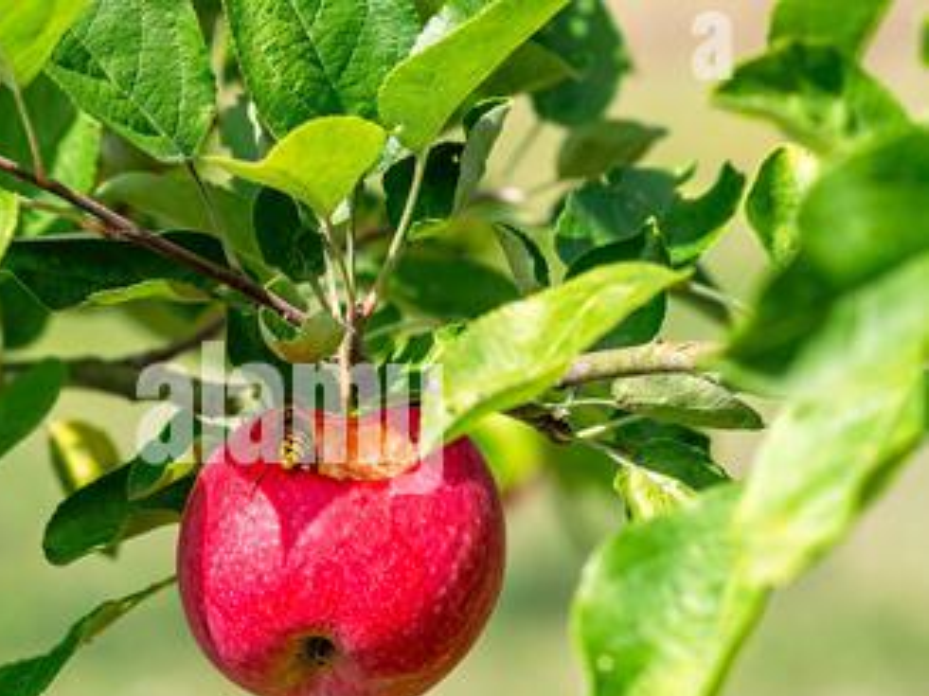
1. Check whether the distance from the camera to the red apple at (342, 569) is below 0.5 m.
Nope.
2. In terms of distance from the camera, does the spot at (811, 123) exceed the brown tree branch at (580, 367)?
Nope.
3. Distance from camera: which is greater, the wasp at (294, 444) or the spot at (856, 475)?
wasp at (294, 444)
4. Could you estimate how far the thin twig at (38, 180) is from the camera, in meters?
0.718
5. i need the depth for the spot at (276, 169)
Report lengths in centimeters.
68.4
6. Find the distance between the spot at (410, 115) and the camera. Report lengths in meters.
0.694
